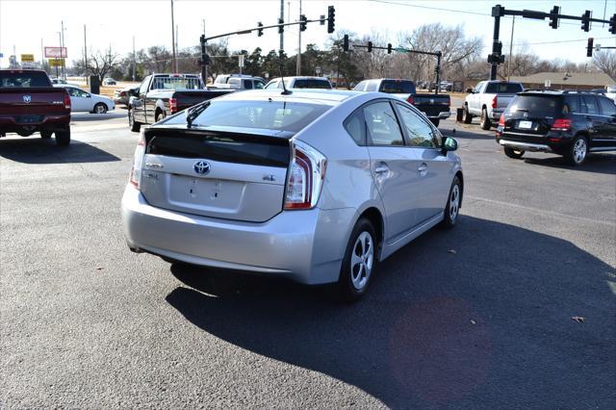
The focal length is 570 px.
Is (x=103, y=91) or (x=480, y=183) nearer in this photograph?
(x=480, y=183)

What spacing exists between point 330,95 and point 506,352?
2561 mm

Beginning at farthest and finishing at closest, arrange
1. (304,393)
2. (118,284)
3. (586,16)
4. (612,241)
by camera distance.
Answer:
(586,16) > (612,241) > (118,284) > (304,393)

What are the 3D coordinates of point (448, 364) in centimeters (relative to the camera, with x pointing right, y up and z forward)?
(90, -103, 368)

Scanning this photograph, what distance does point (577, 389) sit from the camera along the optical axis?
11.3 ft

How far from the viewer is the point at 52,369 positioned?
347 centimetres

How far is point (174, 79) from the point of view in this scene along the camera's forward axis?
20.5 m

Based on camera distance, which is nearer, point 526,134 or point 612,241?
point 612,241

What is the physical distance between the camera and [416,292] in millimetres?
4953

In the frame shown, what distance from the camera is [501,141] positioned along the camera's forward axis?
47.7 feet

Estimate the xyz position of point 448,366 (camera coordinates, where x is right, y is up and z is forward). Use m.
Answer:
(0.90, -1.03, 3.66)

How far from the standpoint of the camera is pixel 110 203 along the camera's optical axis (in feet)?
26.9

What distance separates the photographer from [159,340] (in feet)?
12.8

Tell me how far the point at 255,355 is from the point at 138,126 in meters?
17.2

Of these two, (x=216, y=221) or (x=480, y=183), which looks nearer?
(x=216, y=221)

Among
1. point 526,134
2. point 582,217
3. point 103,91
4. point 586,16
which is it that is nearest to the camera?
point 582,217

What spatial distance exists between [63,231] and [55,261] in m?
1.18

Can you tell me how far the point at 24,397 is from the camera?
3150 mm

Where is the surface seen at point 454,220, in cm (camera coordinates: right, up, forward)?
(187, -20, 728)

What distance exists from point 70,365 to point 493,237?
5.05 metres

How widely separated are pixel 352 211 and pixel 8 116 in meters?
11.8

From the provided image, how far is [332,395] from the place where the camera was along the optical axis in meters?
3.29

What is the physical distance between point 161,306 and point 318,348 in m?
1.37
